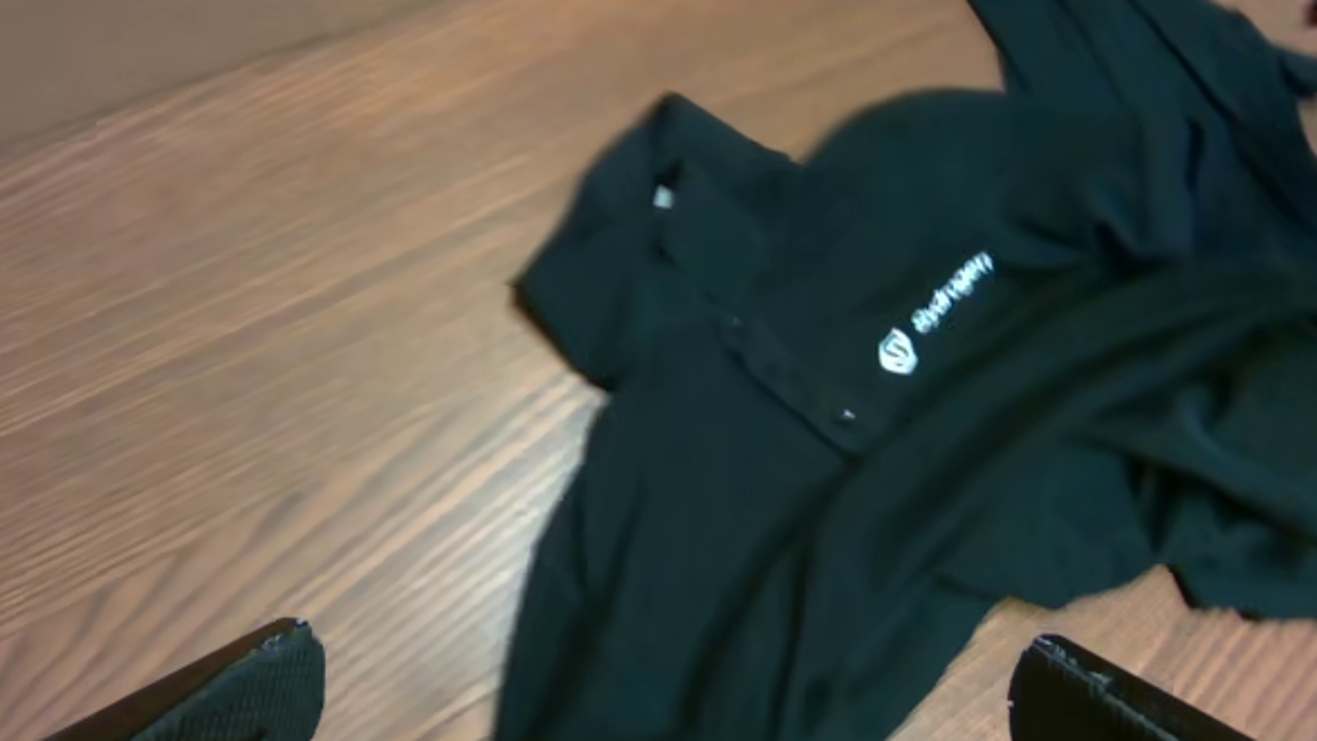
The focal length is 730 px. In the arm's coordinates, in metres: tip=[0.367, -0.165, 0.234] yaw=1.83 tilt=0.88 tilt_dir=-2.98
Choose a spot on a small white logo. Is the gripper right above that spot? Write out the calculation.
Small white logo: pixel (898, 349)
Spot straight below the gripper: (605, 703)
Error right in the image ≈ 0.150 m
Error up in the image ≈ 0.180 m
Image right, in the arm's axes = (cos(yaw), sin(yaw)) = (cos(1.83), sin(1.83)) = (-0.256, 0.967)
Image up, in the arm's axes = (-sin(yaw), cos(yaw)) = (-0.967, -0.256)
Move = error right × image right + error up × image up = 0.150 × (-0.256, 0.967) + 0.180 × (-0.967, -0.256) = (-0.212, 0.099) m
Goal = tip + move = (0.367, -0.165) + (-0.212, 0.099) = (0.155, -0.066) m
Length of the move = √((-0.212)² + 0.099²) = 0.234 m
Lined up (within 0.02 m)? 0.234 ≥ 0.02, so no
